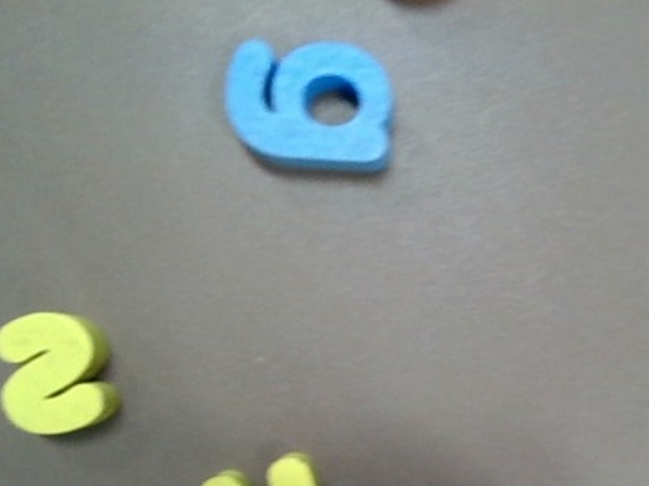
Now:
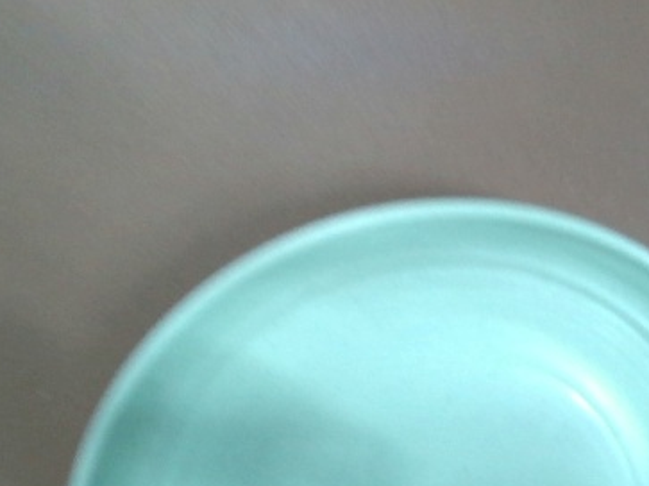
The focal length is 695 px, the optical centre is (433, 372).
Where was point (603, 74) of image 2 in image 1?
out of view
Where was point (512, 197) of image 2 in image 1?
out of view
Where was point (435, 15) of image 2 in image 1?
out of view
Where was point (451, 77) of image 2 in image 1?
out of view
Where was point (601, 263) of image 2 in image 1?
out of view
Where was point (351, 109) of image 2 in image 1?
out of view
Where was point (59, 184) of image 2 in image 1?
out of view
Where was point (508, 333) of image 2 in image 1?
out of view
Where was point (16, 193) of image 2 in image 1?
out of view
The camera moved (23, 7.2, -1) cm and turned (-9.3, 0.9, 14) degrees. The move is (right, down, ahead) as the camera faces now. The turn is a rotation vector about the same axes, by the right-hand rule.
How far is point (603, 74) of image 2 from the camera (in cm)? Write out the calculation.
In image 1: out of view, so can't triangulate
Estimated depth ≈ 18.8 cm
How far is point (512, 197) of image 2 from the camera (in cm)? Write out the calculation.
In image 1: out of view, so can't triangulate
Estimated depth ≈ 19.2 cm
